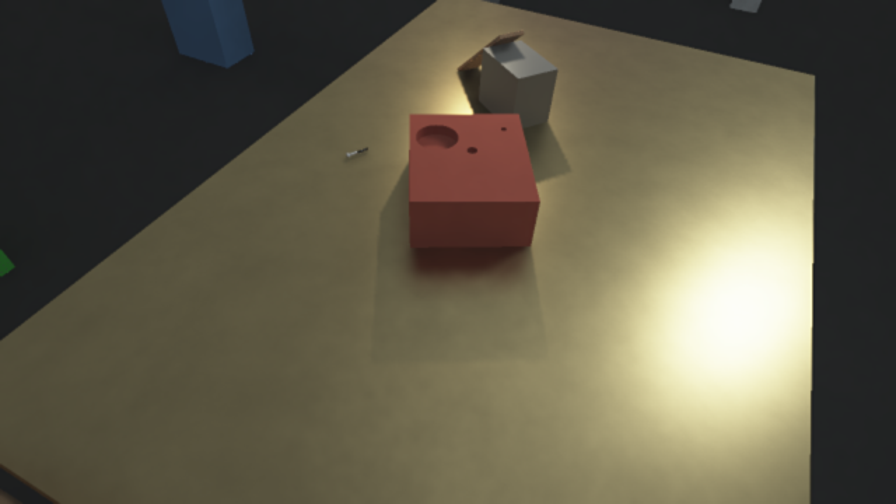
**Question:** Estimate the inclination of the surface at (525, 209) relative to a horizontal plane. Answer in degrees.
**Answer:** 89°

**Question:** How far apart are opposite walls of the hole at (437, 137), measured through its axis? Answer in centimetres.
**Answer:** 5 cm

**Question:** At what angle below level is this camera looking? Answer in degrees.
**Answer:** 47°

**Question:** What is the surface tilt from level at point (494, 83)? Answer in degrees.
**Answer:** 90°

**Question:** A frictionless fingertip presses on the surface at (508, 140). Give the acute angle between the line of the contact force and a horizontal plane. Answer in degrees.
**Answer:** 90°

